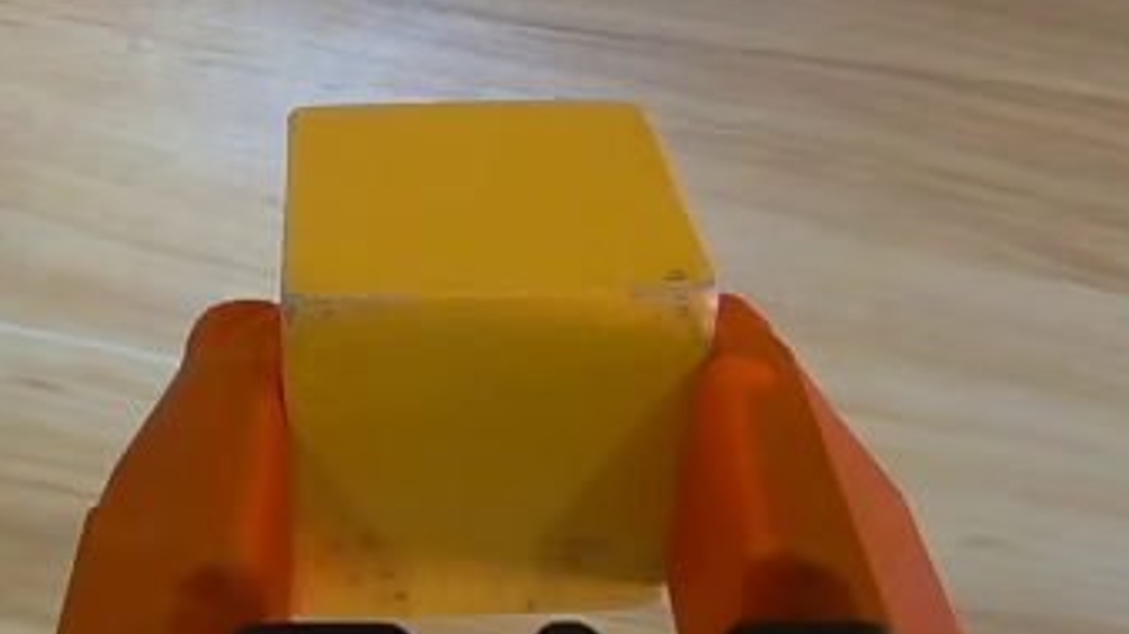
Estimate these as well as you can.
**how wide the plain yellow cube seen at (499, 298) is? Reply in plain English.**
In reality, the plain yellow cube seen at (499, 298) is 0.040 metres wide.

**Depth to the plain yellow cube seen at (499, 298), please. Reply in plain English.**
The z-distance from the camera to the plain yellow cube seen at (499, 298) is 0.122 metres.

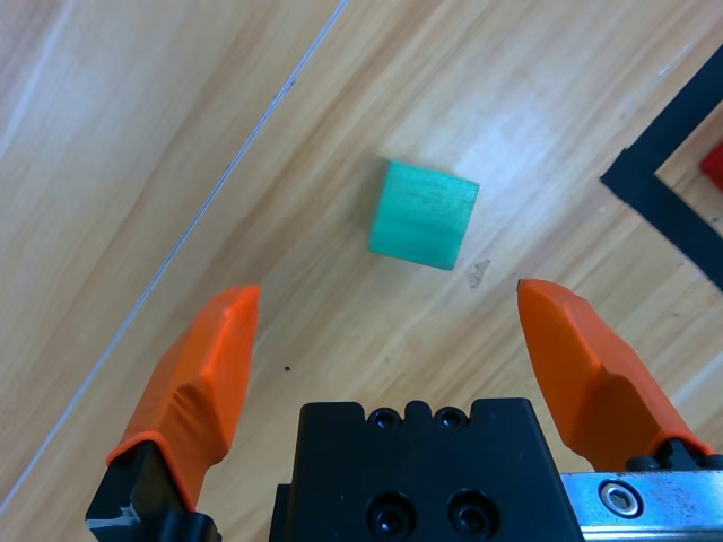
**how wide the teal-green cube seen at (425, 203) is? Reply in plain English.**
In reality, the teal-green cube seen at (425, 203) is 0.039 metres wide.

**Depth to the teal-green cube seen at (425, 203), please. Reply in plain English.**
The z-distance from the camera to the teal-green cube seen at (425, 203) is 0.193 metres.

